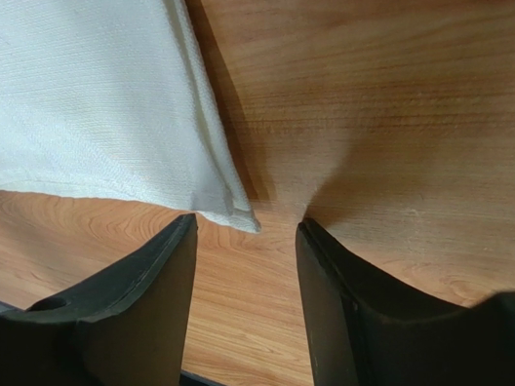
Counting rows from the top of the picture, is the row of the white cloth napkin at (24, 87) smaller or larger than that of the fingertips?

The row number is smaller for the white cloth napkin at (24, 87).

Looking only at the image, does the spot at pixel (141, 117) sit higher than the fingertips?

Yes.

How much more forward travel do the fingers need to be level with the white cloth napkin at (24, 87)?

Still 0.048 meters.

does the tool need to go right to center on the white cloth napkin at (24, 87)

no

